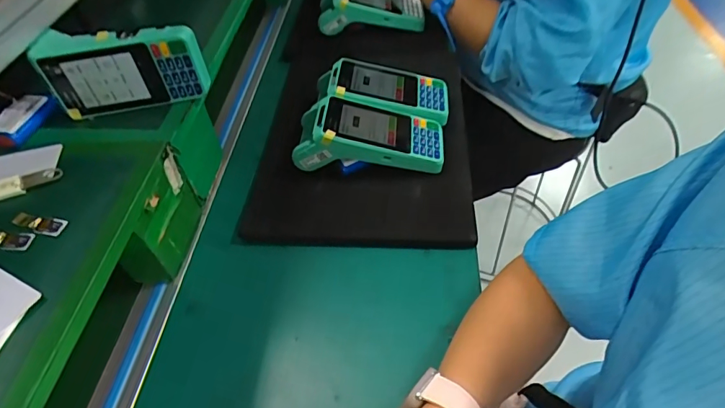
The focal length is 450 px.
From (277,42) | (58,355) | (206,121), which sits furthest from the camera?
(277,42)

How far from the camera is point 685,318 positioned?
243mm

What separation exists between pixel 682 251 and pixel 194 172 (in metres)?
0.440

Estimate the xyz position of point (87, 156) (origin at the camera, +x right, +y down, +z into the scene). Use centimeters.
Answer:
(-26.3, -4.6, 42.8)

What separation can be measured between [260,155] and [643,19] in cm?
56.7

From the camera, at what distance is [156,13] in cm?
70.5

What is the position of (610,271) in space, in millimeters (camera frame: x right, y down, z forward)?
(170, 46, 307)

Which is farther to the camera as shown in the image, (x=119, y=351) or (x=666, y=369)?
(x=119, y=351)

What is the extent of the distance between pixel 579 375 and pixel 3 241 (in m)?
0.584

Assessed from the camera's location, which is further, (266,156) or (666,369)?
(266,156)

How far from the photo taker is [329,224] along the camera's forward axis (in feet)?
1.536

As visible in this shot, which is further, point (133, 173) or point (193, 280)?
point (193, 280)

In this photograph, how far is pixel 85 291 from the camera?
325mm

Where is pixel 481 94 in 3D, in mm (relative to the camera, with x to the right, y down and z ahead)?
(208, -192, 782)

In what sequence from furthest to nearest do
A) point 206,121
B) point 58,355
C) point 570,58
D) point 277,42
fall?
point 277,42, point 570,58, point 206,121, point 58,355

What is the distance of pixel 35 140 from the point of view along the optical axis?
1.459ft

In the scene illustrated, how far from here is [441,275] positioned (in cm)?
43.8

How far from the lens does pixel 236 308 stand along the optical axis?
42.3 centimetres

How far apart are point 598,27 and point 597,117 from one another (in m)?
0.204

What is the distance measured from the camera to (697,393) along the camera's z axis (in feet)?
0.773

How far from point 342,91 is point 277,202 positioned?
0.151m

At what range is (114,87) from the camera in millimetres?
451

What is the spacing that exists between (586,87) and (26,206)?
76.5 centimetres
